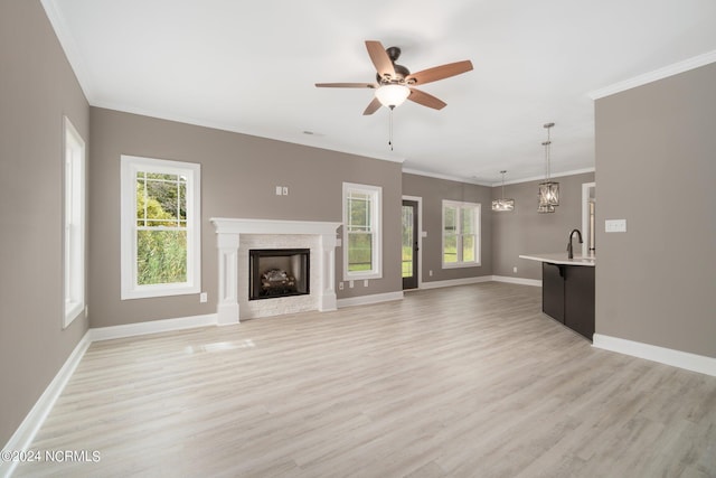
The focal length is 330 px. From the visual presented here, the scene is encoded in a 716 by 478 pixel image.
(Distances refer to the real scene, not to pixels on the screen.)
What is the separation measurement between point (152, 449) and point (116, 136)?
11.9ft

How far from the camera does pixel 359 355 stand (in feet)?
10.9

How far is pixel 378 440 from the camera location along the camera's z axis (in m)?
1.90

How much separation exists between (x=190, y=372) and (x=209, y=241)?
6.69ft

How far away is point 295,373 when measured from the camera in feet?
9.41

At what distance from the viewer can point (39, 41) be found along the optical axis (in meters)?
2.14

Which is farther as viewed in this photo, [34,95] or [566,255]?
[566,255]

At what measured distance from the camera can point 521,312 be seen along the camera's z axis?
5.22m

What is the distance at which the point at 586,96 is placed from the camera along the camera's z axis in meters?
3.67

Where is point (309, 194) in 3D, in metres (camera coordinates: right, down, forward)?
(-0.80, -0.73, 5.41)

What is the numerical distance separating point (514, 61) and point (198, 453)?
3.74m

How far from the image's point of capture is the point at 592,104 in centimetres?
388

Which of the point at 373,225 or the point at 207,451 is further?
the point at 373,225

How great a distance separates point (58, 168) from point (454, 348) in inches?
153

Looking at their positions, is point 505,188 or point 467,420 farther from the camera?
point 505,188

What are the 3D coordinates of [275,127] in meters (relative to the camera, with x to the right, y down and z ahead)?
(-1.17, -1.59, 4.70)

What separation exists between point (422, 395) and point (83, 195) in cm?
387

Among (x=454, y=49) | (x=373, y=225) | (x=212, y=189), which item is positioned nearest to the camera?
(x=454, y=49)

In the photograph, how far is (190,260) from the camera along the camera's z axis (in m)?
4.40

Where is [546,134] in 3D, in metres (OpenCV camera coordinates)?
(2.87, -1.58, 5.03)

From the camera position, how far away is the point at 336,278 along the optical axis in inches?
224

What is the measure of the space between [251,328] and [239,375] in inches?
61.1

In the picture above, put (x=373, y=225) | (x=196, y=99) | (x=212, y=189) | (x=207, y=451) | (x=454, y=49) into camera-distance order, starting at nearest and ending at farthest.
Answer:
1. (x=207, y=451)
2. (x=454, y=49)
3. (x=196, y=99)
4. (x=212, y=189)
5. (x=373, y=225)
